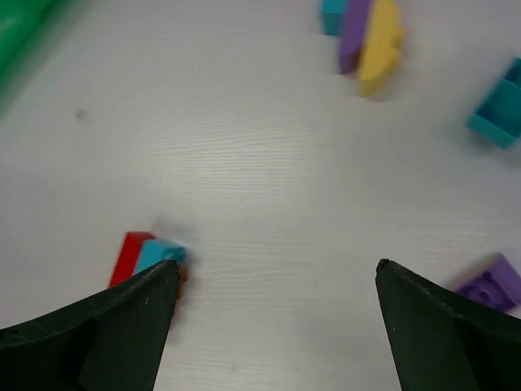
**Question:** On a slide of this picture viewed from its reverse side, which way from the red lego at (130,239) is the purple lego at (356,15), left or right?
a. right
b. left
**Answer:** b. left

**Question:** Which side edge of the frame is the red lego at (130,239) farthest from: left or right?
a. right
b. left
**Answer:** a. right

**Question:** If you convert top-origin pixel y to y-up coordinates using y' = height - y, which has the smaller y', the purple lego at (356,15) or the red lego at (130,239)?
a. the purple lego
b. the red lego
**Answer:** b. the red lego

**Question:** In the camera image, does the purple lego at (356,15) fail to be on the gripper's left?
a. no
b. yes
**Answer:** b. yes

